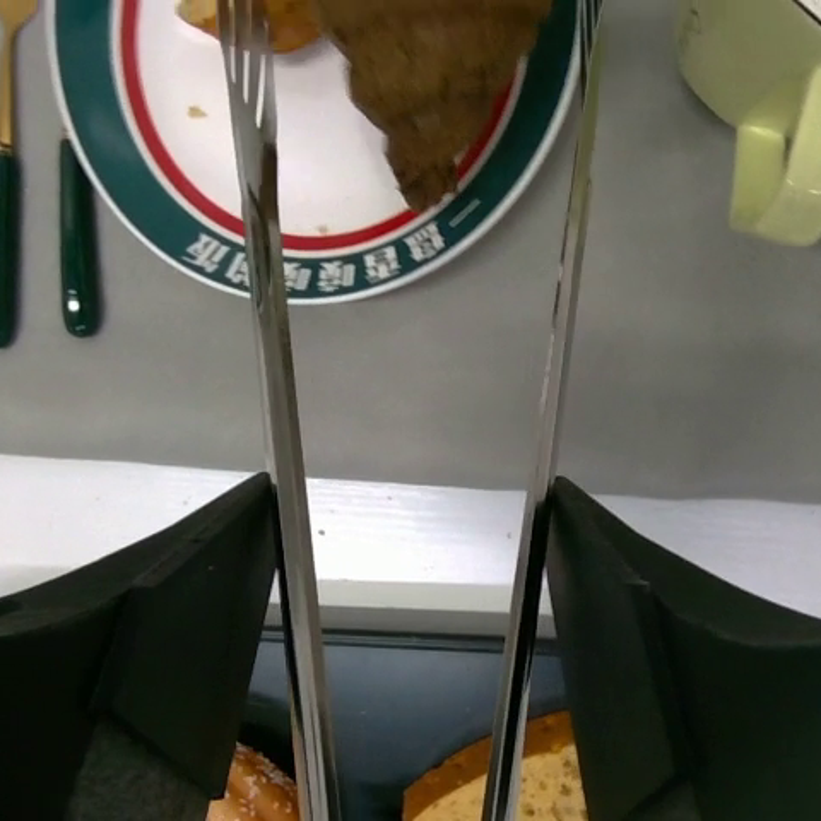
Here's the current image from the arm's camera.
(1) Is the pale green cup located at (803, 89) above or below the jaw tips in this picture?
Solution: above
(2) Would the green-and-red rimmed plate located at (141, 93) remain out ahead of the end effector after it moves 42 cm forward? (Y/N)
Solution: N
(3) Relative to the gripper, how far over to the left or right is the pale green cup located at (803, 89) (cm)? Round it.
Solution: 9 cm right
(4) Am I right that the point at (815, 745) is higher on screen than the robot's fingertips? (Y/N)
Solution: N
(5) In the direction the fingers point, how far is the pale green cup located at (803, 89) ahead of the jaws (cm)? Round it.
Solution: about 8 cm
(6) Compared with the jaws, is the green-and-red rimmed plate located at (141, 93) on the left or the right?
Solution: left
